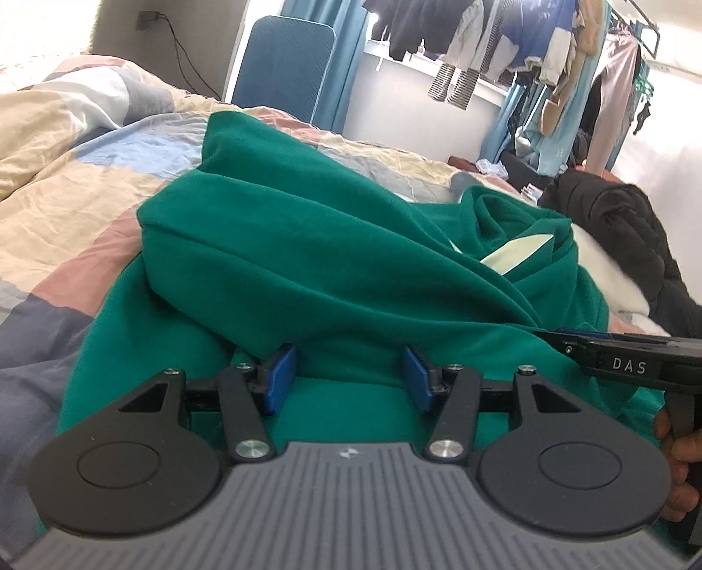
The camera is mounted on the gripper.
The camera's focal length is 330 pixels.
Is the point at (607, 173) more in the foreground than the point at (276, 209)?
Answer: no
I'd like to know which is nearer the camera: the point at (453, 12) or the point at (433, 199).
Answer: the point at (433, 199)
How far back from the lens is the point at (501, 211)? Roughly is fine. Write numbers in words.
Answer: thirty-five centimetres
